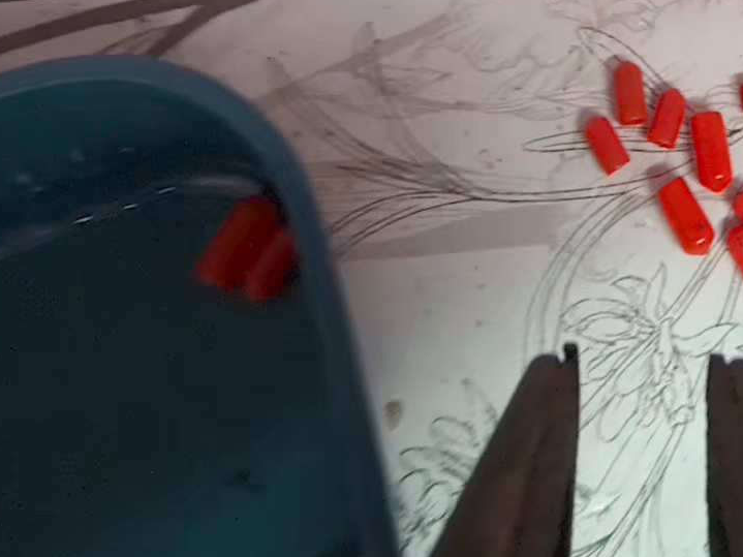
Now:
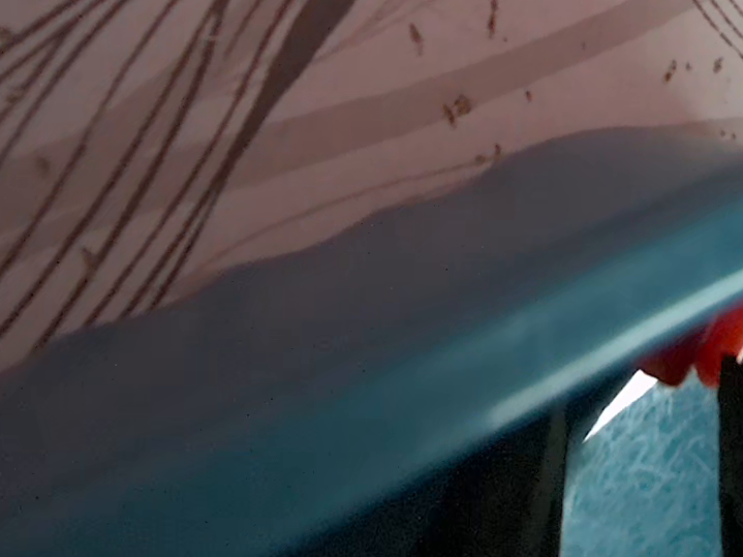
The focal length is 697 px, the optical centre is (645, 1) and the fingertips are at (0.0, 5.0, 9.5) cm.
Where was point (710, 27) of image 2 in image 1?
[293, 114]
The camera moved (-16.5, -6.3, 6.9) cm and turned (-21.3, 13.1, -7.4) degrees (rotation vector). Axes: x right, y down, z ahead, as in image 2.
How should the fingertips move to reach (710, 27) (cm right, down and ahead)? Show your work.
Match in image 1: (293, 114)
Lens distortion: small
With the camera's turn undone = (293, 114) rotated by (21.3, -13.1, 7.4) degrees = (53, -220)
Parallax in x = 53 - 710 = -657 px
Pixels from centre = 53 - 645 = -592 px
Depth = (focal length * move right - pixels from centre * move ahead) / parallax = (697 * (-16.5) - (-592) * 6.9) / (-657) = (-11500.5 - (-4084.8)) / (-657) = -7415.7 / (-657) = 11.3 cm
Right of the camera = (x - centre x) * depth / focal length = (710 - 645) * 11.3 / 697 = 1.1 cm
Down from the camera = (y - centre y) * depth / focal length = (27 - 1) * 11.3 / 697 = 0.4 cm
From the fingertips = (right, down, depth) - fingertips = (1.1, 0.4, 11.3) - (0.0, 5.0, 9.5) = (1.1, -4.6, 1.8) cm
Would closing now pinch that exact spot? no
